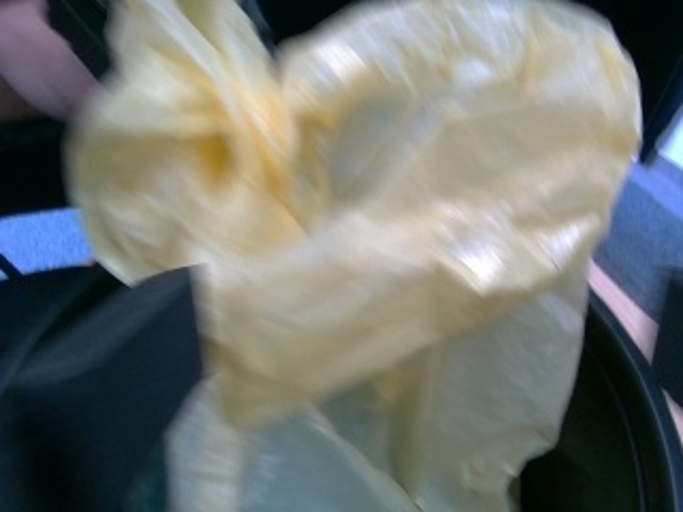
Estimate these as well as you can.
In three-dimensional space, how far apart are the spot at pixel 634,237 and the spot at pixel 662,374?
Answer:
roughly 1.64 meters
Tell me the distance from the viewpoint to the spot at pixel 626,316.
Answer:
roughly 0.51 meters
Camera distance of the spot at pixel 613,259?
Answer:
roughly 1.39 meters
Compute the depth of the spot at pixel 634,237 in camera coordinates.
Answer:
roughly 1.45 meters
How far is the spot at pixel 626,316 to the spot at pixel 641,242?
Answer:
roughly 1.14 meters
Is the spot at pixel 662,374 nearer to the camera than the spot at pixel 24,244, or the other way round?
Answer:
the spot at pixel 662,374
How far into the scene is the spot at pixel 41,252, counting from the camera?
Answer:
roughly 1.32 meters
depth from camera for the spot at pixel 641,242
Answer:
roughly 1.44 meters
